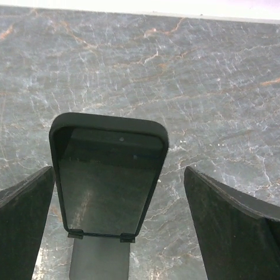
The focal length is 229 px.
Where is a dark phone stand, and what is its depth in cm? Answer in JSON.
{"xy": [99, 259], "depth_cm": 27.5}
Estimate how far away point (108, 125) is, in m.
0.136
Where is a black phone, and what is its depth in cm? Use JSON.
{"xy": [105, 175], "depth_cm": 16.4}
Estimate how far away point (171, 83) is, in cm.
40.1
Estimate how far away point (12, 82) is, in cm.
37.8
